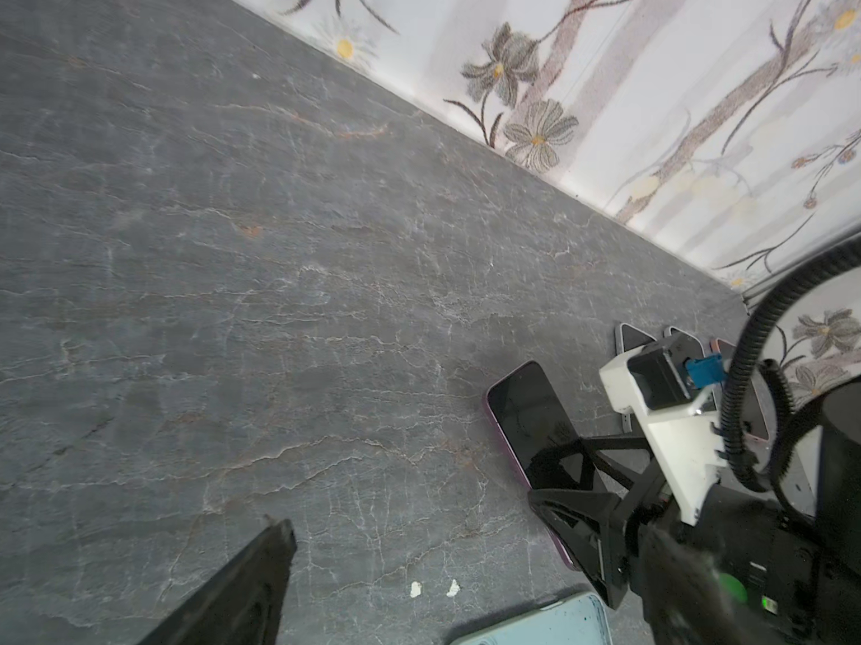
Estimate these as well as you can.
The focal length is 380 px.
The side-to-side move that centers the gripper on the phone case at x=560, y=637 is 75 millimetres right.
The side-to-side move that centers the gripper on the pink-cased phone at x=522, y=476 is 45 millimetres right.
The side-to-side move that centers the gripper on the bare dark phone at x=541, y=439 is 63 millimetres right.
Projected onto the approach axis, the distance from the fingertips to the phone case at x=560, y=637 comes to 101 millimetres.
The camera sees the bare dark phone at x=541, y=439 at a depth of 304 millimetres.
To be aimed dead at the phone case at x=560, y=637, I should move in my camera view down.
The fingertips would draw level with the pink-cased phone at x=522, y=476 after a forward move of 146 millimetres.
